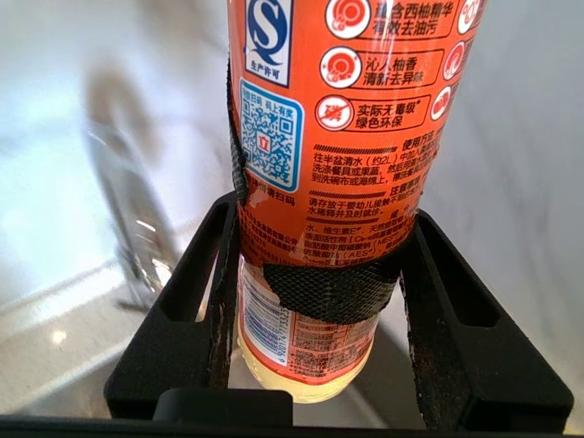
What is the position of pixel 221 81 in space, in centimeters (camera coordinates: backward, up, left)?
(-45.1, 15.7, 8.1)

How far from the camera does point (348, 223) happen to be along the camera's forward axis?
9.6 cm

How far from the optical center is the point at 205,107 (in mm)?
463

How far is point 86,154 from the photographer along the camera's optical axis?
15.80 inches

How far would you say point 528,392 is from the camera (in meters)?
0.072

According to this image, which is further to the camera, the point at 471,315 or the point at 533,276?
the point at 533,276

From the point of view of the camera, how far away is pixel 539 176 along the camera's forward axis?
424 millimetres

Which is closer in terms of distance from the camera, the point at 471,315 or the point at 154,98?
the point at 471,315

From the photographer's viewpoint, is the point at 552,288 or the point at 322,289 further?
the point at 552,288

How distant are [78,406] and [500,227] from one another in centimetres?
57.2

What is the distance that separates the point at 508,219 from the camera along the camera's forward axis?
18.68 inches

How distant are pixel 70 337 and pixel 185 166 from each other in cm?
27.5

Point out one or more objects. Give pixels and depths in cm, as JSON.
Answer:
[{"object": "orange-labelled detergent bottle", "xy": [341, 122], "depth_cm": 8.1}]

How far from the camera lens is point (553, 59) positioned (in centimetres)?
36.9

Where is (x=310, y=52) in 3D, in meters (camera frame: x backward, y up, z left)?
(-0.074, 0.031, -0.003)

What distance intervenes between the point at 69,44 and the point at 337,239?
347mm

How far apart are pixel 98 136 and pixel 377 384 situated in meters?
0.542

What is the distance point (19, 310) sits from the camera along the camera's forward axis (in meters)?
0.469
